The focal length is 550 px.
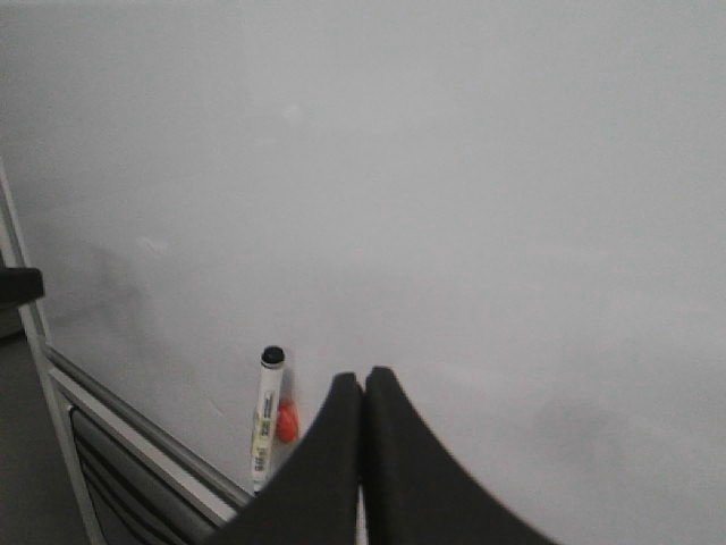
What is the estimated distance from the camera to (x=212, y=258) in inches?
16.32

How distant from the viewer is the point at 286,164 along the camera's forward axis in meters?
0.329

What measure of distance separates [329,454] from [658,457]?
0.202 m

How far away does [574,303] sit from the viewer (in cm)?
23.5

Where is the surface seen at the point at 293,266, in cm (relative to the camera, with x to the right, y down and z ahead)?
(-4.7, 0.4, 35.3)

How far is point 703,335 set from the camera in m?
0.206

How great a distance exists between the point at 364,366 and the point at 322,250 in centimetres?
7.5

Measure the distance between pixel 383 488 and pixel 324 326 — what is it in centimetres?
27.7

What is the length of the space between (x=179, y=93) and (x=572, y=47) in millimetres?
273

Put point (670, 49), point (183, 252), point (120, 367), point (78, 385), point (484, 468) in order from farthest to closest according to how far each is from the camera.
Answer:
point (78, 385), point (120, 367), point (183, 252), point (484, 468), point (670, 49)

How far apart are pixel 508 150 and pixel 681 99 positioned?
66 mm

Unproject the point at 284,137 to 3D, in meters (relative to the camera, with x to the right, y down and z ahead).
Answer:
(-0.049, -0.071, 0.324)

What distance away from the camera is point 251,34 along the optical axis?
31.7 cm

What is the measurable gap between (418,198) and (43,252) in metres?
0.582

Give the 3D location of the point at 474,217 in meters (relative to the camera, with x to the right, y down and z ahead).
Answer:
(0.049, -0.020, 0.254)

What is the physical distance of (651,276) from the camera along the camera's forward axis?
0.697 feet

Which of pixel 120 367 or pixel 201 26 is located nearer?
pixel 201 26

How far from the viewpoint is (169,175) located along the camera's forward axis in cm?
41.9

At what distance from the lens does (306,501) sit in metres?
0.070

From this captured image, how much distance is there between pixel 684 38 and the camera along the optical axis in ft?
0.591

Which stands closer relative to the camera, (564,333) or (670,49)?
(670,49)

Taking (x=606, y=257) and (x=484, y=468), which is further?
(x=484, y=468)

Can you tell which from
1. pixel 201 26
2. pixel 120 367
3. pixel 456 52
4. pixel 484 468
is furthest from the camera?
pixel 120 367
